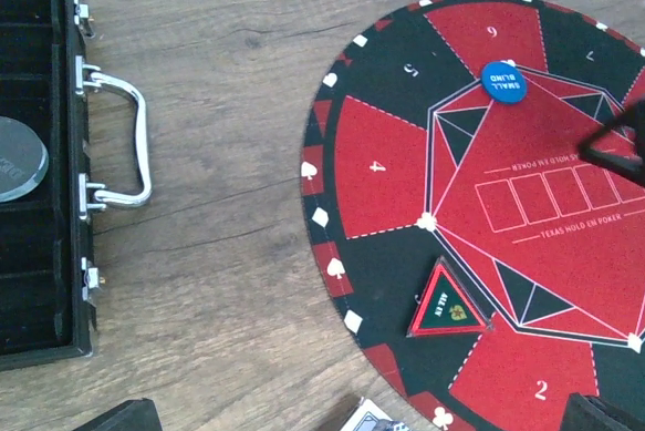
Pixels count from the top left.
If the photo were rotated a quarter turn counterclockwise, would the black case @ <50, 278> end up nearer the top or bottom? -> bottom
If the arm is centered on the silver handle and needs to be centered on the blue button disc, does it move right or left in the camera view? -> right
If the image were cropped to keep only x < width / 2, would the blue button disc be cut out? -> yes
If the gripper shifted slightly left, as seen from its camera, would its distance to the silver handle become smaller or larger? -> smaller
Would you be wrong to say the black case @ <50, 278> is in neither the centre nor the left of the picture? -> yes
